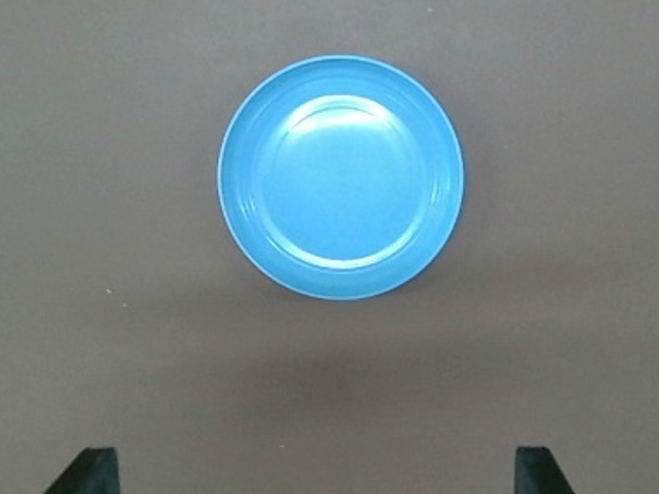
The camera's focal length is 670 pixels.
How far must the fingertips go to be at the blue plate at x=342, y=162? [meters] No need to be exact. 0.40 m
